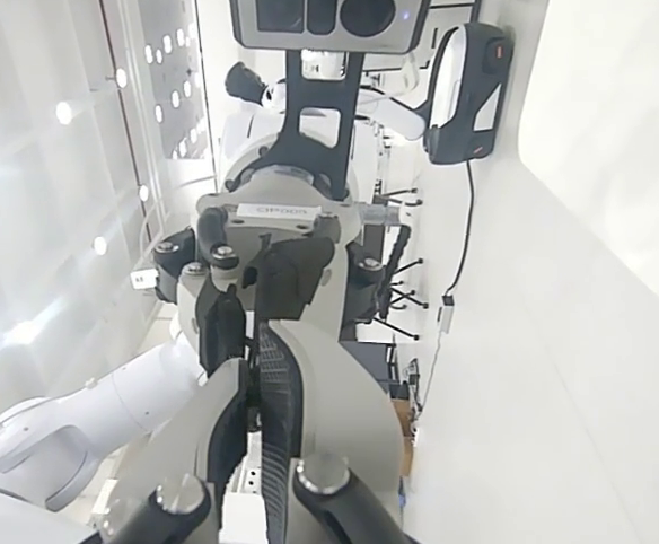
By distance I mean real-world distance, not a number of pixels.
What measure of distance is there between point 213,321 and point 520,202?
2.670 meters

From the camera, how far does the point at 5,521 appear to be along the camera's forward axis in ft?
1.219

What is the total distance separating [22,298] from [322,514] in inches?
238.09

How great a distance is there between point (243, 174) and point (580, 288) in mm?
1931

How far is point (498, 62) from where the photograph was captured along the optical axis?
9.555 ft

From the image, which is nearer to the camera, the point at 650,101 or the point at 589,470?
the point at 650,101

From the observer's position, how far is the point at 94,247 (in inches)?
246.25

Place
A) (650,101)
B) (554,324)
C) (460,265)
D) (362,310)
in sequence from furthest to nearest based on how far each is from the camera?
(460,265), (554,324), (650,101), (362,310)

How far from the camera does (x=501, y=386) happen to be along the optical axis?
8.597 feet

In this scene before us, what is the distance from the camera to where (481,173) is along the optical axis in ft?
10.761

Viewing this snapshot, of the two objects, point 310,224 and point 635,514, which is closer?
point 310,224

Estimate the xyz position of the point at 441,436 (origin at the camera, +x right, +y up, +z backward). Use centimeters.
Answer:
(79.9, -123.4, -370.3)

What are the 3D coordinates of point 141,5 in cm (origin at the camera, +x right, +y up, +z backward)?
(-253.1, 342.3, -692.7)

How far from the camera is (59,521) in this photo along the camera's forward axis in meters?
0.393

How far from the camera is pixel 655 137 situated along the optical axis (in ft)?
1.309

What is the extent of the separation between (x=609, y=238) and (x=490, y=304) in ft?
8.506

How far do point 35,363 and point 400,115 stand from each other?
4.638 metres

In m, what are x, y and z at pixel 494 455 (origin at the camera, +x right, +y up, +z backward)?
(0.822, -0.954, -2.587)

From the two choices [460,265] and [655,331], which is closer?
[655,331]

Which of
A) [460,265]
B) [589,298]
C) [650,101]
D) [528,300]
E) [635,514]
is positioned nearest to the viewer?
[650,101]

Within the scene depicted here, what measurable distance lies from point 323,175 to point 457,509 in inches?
132.36

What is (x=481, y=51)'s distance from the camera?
288.5 cm

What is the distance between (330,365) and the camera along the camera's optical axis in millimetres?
104
